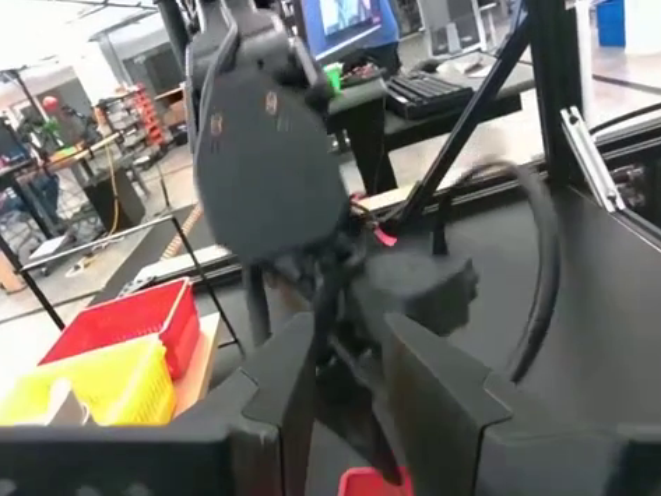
1. Please report the distance between the lens and the spot at x=474, y=102. I need it in mm. Number only.
619
2. Work out how far the spot at x=215, y=373 is from the spot at x=639, y=280. I need it in mm. Number only.
451
3. What depth does the camera see the spot at x=584, y=208 at? I need it in mm. Number only.
585
4. I need to know which is nearer the camera, the spot at x=151, y=303 or the spot at x=331, y=50.
spot at x=151, y=303
5. quick check: the spot at x=639, y=280 or the spot at x=92, y=60 closer to cam?
spot at x=639, y=280
6. Find the depth of the spot at x=215, y=373. I need it in mm. Number only.
518
